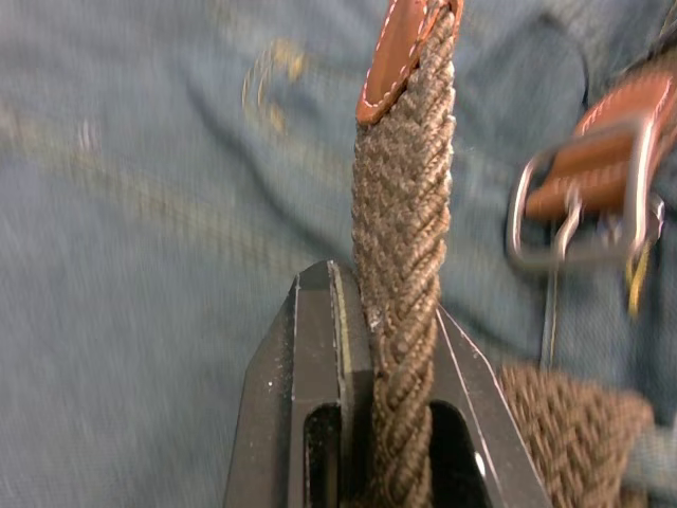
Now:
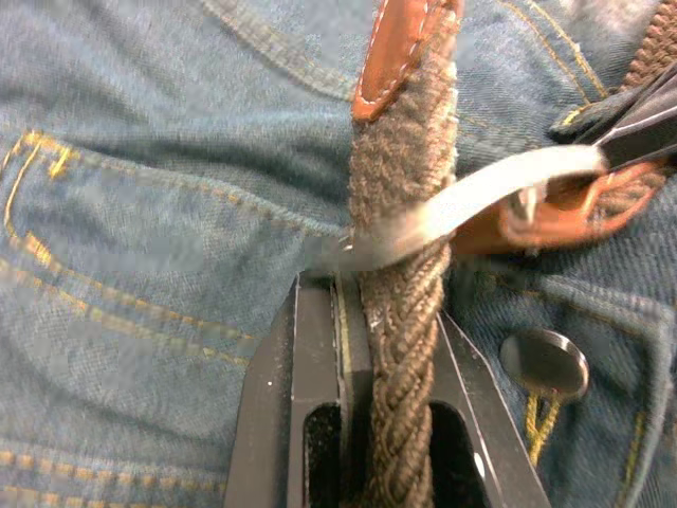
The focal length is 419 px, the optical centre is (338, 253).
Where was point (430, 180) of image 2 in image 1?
moved
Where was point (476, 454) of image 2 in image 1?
on the gripper
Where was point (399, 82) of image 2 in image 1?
on the gripper
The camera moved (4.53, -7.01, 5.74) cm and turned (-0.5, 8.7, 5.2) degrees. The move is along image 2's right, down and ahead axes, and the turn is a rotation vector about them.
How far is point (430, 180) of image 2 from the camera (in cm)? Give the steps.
Same point in image 1: it moved, so can't triangulate
Depth ≈ 5.9 cm
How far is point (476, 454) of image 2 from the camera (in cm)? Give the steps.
Same point in image 1: it moves with the camera, so can't triangulate
Depth ≈ 5.3 cm
